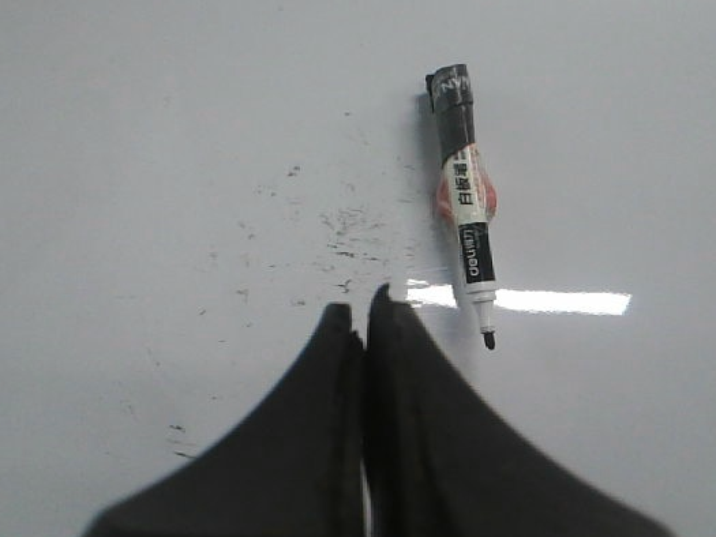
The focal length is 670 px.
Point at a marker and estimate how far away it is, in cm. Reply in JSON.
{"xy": [467, 198], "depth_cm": 31.6}
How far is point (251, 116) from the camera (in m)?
0.348
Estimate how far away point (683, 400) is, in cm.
32.6
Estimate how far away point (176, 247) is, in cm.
33.5
